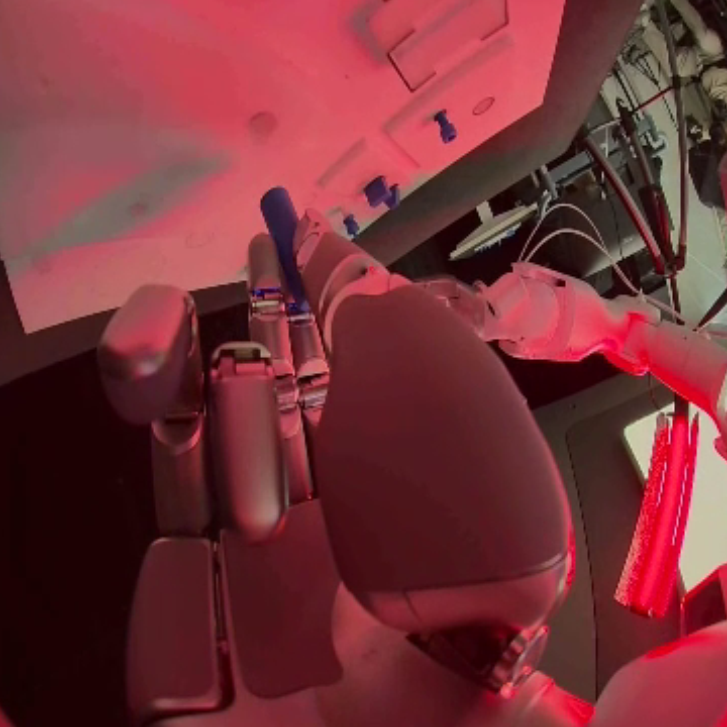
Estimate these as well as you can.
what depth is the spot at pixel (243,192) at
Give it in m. Around 0.169 m.
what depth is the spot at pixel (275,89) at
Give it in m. Around 0.106 m.
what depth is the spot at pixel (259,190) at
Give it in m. Around 0.177 m.
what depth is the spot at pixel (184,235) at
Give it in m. Around 0.169 m.
